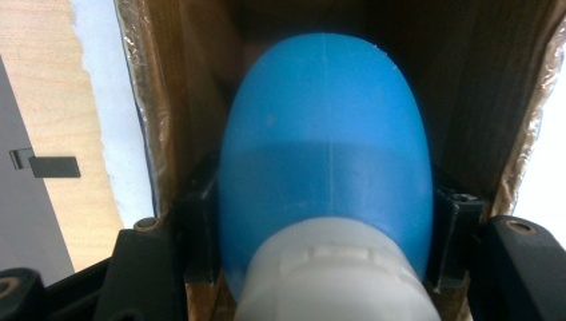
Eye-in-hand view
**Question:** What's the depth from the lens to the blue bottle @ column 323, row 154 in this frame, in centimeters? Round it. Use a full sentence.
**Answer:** The distance between the camera and the blue bottle @ column 323, row 154 comes out to 7 centimetres.

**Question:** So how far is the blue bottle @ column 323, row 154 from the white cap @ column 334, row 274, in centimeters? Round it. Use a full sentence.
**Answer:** The direct distance between the blue bottle @ column 323, row 154 and the white cap @ column 334, row 274 works out to 3 centimetres.

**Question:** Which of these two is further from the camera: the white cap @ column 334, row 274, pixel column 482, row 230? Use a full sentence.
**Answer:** Between the white cap @ column 334, row 274 and pixel column 482, row 230, the object deeper in the scene is pixel column 482, row 230.

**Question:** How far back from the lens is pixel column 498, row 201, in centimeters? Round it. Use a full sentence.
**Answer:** The picture puts pixel column 498, row 201 at a depth of 7 centimetres.

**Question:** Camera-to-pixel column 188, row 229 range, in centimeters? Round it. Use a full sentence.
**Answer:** The picture puts pixel column 188, row 229 at a depth of 7 centimetres.

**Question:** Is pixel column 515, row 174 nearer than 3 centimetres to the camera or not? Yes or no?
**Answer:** no

